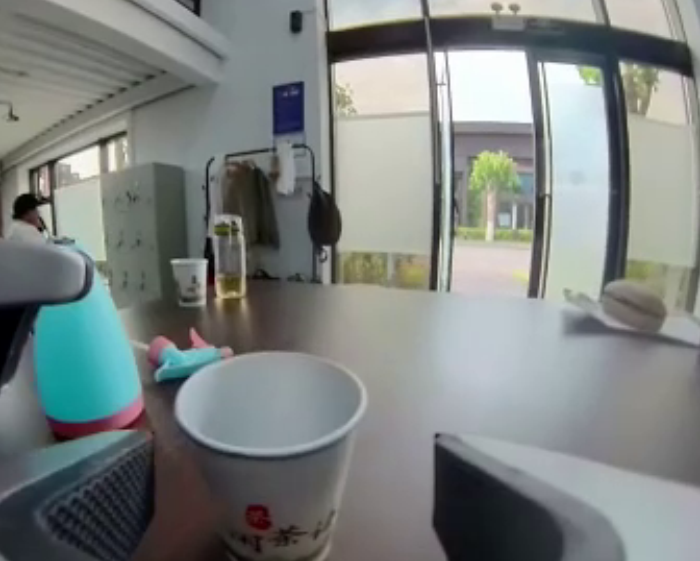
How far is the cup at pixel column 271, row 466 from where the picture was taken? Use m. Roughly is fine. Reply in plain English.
The cup at pixel column 271, row 466 sits 0.1 meters from the camera.

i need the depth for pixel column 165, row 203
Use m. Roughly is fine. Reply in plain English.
The estimated depth of pixel column 165, row 203 from the camera is 2.7 meters.

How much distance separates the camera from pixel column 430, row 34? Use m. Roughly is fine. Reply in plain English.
Pixel column 430, row 34 lies at roughly 2.4 meters from the camera.

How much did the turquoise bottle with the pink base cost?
The photo can't show what the bottle cost.

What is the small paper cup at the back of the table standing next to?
A clear bottle of yellowish liquid

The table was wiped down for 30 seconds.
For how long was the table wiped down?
30 seconds

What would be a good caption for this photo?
A gripper's view of a paper cup on a dark table, facing tall glass doors.

